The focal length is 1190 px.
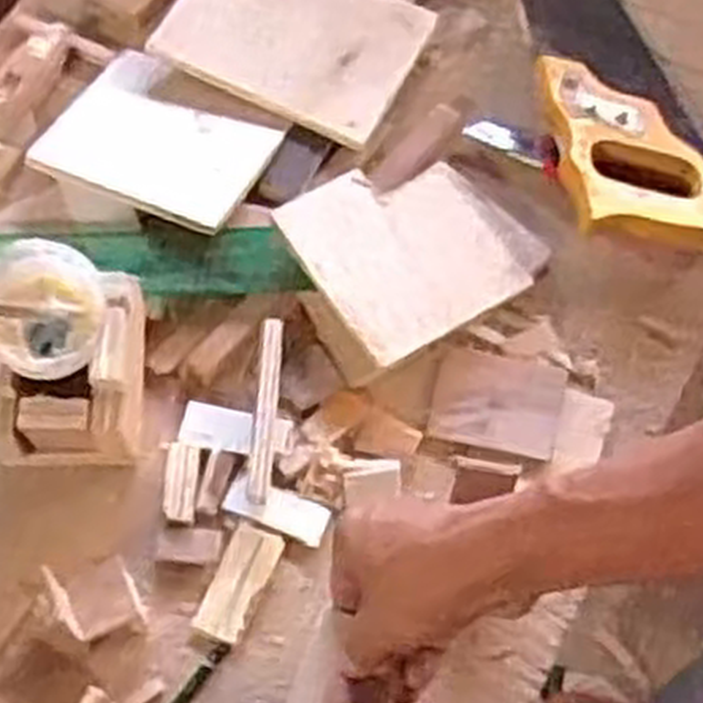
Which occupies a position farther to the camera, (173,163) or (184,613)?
(173,163)

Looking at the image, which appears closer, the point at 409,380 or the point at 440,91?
the point at 409,380

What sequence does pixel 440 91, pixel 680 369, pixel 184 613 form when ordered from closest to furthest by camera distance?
1. pixel 184 613
2. pixel 680 369
3. pixel 440 91

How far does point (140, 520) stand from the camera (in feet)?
2.269

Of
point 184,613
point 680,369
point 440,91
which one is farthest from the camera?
point 440,91

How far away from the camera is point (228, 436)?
70.1cm

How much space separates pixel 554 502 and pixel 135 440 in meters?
0.297

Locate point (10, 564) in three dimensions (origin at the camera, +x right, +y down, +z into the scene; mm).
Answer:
(-196, 123, 672)

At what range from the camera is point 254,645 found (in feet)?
2.135

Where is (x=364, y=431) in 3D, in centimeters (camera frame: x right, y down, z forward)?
(0.8, 4.7, 70.3)

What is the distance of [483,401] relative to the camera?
28.06 inches

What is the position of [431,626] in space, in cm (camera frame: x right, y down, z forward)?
(3.5, 12.3, 53.3)

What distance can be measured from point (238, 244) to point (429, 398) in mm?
152

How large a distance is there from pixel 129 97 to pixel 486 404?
308 mm

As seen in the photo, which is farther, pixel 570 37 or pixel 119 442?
pixel 570 37

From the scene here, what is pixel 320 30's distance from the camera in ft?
2.645

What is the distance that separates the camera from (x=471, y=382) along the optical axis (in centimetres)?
71.8

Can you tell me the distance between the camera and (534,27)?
84.1cm

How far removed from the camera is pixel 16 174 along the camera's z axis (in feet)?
2.558

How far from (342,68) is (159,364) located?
23.5 cm

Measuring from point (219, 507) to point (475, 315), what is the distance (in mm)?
191

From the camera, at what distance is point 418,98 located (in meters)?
0.804

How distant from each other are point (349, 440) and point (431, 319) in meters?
0.087
